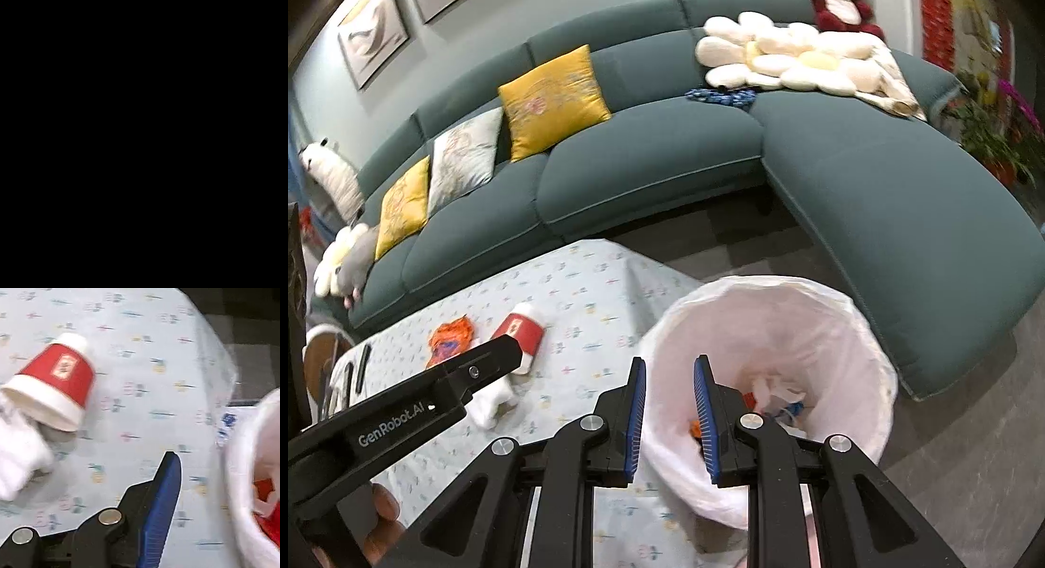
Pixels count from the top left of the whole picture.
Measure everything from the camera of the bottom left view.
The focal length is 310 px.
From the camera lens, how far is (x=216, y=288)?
0.97m

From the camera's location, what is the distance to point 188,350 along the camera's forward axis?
0.35 meters

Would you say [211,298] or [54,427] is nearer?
[54,427]

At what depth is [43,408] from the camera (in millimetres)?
279

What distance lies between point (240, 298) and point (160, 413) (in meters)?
0.84

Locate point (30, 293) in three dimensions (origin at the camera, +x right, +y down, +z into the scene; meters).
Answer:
(-0.160, -0.170, 0.373)

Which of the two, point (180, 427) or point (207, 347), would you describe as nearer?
point (180, 427)

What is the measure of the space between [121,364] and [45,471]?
14.2 centimetres

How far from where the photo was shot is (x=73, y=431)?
30.8 centimetres

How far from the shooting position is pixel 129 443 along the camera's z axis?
306 millimetres

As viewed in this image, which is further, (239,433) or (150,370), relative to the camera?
(150,370)

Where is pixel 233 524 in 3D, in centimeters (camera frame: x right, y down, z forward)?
(7.8, 8.8, 25.7)

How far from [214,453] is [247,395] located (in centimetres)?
58.7

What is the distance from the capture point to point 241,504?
248 millimetres

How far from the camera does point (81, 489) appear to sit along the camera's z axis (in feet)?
0.95

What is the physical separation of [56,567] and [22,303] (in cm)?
37.2

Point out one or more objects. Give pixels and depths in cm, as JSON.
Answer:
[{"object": "pale blue patterned cloth", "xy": [141, 333], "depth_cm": 35.4}, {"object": "red-and-white paper cup", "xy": [52, 383], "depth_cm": 27.8}]

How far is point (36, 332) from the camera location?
35.1cm
